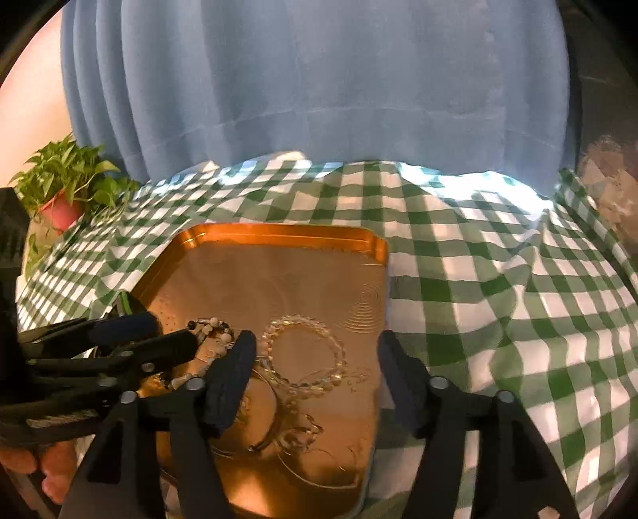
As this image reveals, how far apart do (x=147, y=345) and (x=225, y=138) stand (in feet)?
1.41

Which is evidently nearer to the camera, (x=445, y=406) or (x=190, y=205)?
(x=445, y=406)

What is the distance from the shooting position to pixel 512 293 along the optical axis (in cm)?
15.4

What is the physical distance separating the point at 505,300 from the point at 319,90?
35.2 cm

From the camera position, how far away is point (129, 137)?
40.5cm

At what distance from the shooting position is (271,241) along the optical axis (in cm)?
26.5

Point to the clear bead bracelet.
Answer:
(305, 351)

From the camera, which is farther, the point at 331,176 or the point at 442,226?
the point at 331,176

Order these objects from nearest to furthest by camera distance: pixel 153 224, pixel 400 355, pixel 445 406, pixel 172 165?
pixel 445 406, pixel 400 355, pixel 153 224, pixel 172 165

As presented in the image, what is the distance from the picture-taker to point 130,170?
455 millimetres

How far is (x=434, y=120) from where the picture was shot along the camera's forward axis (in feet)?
0.90

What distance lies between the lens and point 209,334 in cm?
17.7

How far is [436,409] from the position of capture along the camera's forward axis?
6.4 centimetres

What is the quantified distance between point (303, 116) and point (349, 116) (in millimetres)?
75

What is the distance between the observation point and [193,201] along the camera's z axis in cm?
38.7

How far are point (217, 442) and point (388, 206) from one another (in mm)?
297

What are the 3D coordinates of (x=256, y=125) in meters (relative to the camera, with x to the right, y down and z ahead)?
(-0.119, -0.283, 0.404)

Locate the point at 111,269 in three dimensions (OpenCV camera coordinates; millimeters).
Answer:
(-300, -2, 263)
